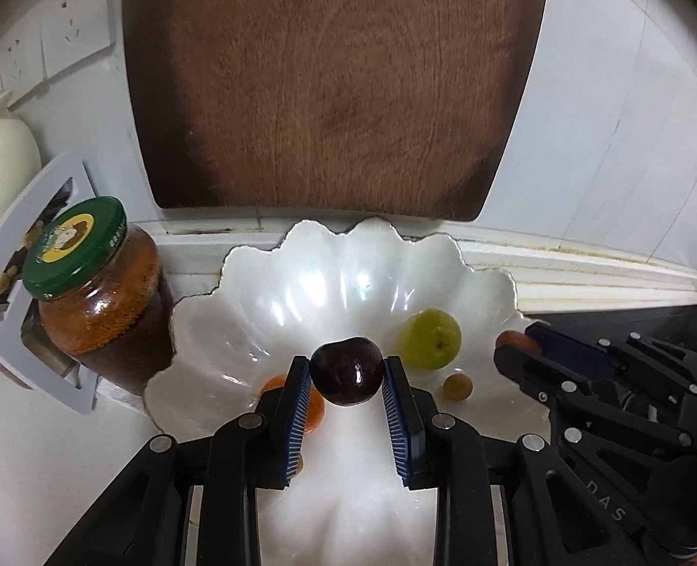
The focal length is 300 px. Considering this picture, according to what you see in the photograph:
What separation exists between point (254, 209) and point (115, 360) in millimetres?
173

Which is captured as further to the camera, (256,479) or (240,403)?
(240,403)

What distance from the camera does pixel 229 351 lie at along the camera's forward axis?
0.207 m

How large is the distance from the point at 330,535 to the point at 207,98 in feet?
0.948

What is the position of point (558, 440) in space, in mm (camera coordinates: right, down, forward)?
(74, 55, 77)

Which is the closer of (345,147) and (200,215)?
(345,147)

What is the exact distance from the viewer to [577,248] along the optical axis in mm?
304

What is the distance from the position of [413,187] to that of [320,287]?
0.113 m

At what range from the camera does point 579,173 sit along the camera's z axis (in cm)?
22.4

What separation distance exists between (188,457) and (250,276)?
0.172m

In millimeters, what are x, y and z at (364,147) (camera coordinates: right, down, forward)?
(10, -90, 187)

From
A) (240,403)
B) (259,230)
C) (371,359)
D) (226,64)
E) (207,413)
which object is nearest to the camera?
(371,359)

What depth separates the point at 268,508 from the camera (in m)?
0.149

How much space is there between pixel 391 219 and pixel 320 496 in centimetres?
23.4

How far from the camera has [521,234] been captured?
0.951 feet

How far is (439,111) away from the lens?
0.165 metres

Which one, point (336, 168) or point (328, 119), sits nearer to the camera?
point (328, 119)

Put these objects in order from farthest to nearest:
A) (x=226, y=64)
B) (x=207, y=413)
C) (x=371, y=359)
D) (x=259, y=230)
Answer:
(x=259, y=230) > (x=207, y=413) > (x=226, y=64) > (x=371, y=359)

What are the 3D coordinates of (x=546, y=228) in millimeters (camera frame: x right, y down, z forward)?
(221, -61, 282)

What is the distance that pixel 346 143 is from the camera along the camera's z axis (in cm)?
18.4

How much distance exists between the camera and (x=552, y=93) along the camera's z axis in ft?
0.550

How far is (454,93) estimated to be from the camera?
15.5cm

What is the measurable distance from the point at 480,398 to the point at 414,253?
0.449ft
